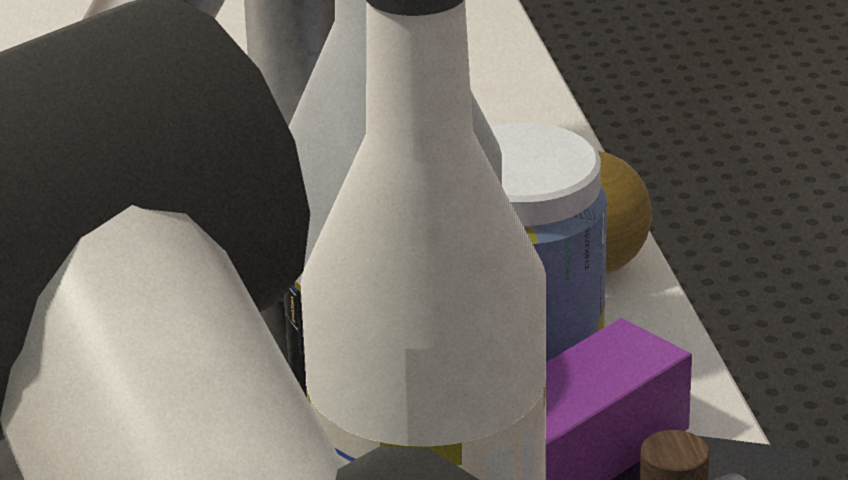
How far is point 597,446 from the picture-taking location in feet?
3.13

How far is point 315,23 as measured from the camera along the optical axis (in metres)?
1.07

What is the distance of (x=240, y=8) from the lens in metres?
1.34

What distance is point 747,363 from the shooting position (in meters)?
2.63

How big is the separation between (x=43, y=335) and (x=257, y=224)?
0.07m

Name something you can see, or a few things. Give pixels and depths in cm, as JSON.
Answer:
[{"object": "block", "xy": [612, 400], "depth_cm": 95.1}]

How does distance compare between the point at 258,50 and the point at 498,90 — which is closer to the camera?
the point at 258,50

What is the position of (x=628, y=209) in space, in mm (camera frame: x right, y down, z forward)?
(90, -13, 1069)

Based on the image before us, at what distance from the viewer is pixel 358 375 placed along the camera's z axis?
2.407 feet

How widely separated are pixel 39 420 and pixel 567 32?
9.107 ft

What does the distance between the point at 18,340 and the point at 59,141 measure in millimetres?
49

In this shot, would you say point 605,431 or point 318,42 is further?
point 318,42

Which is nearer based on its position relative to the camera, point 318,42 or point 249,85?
point 249,85

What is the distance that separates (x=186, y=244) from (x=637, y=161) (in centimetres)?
243.9

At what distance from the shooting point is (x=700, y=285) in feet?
9.05

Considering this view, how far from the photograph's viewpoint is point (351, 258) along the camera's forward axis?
2.383 ft

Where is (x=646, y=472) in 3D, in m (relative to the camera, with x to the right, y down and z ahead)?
(0.087, 0.091, 0.950)

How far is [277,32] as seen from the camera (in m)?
1.07
